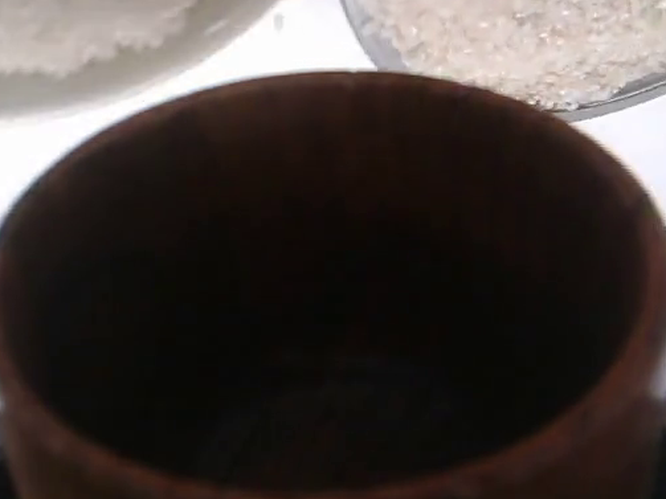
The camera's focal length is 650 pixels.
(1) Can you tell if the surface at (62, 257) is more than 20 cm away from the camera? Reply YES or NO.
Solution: NO
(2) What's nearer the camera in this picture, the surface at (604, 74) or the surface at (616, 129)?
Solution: surface at (604, 74)
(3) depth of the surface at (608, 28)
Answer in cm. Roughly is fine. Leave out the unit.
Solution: 20
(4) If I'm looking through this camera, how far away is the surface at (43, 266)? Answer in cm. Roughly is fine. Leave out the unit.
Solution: 8
